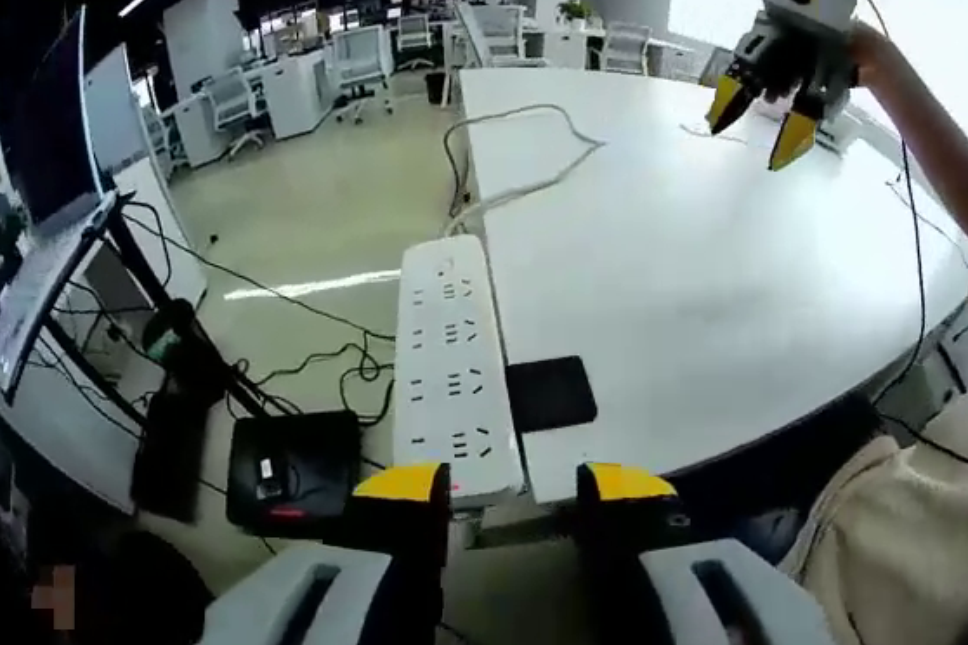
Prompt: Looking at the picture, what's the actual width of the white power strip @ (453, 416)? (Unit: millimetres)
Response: I'd put it at 72 millimetres.

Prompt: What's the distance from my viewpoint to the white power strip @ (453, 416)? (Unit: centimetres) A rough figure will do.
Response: Somewhere near 21 centimetres.

